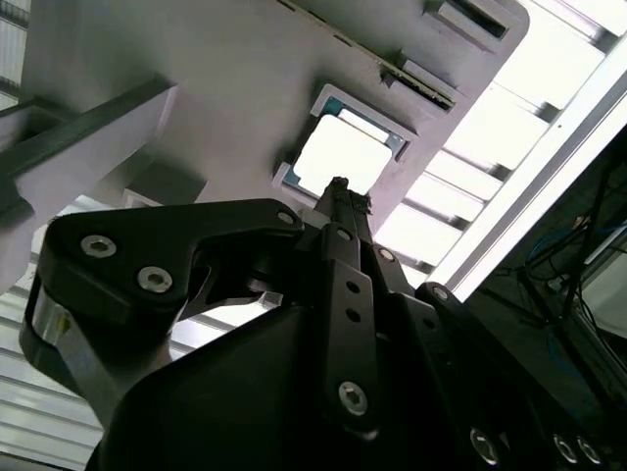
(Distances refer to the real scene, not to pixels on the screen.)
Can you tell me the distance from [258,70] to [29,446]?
46.5 centimetres

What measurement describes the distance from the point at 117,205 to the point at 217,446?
22.9cm

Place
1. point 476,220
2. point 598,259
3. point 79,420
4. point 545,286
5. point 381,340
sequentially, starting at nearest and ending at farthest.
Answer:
1. point 381,340
2. point 476,220
3. point 79,420
4. point 598,259
5. point 545,286

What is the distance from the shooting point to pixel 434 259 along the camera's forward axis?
26.8cm

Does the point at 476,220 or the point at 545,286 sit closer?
the point at 476,220

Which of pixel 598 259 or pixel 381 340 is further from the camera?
pixel 598 259

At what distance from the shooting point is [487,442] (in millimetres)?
65

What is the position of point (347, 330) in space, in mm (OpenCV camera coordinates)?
(7, 19, 78)

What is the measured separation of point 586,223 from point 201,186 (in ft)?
3.980

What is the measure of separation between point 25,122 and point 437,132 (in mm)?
219

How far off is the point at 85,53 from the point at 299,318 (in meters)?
0.197

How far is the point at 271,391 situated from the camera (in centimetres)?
6.6

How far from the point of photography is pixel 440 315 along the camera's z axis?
0.110m

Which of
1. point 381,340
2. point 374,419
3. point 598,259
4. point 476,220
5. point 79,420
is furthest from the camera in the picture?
point 598,259

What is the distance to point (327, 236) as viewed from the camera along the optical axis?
0.115 metres

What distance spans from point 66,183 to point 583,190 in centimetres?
133.1

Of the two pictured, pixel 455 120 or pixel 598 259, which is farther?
pixel 598 259

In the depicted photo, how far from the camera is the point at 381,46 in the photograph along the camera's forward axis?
192mm

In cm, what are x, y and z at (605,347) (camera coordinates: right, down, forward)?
(73.6, 28.6, 96.2)

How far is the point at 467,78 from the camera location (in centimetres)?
19.8

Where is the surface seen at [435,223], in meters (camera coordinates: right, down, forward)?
(0.080, -0.007, 0.252)

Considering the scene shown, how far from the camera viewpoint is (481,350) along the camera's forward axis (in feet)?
0.323

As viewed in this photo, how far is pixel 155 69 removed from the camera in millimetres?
202
